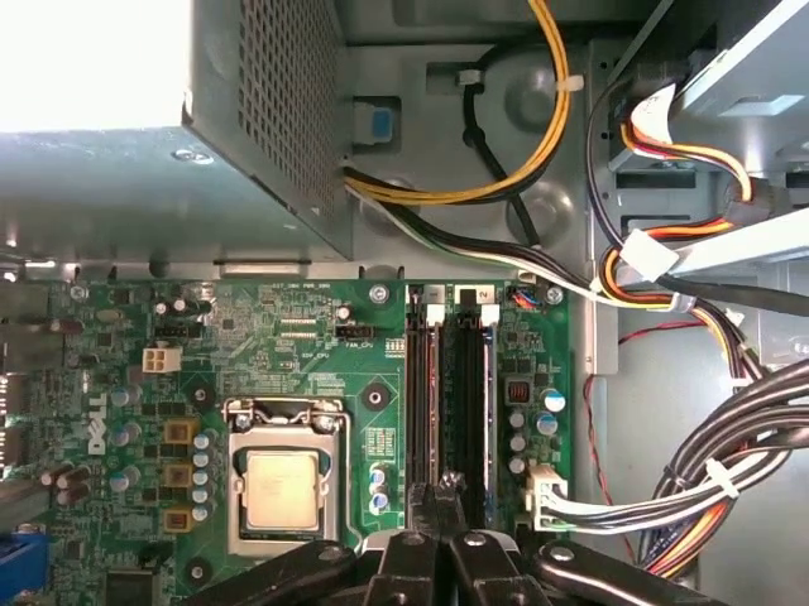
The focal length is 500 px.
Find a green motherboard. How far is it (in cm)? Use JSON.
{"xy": [149, 410], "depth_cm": 21.4}
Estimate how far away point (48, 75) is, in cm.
7.2
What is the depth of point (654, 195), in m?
0.211
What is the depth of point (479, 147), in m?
0.221
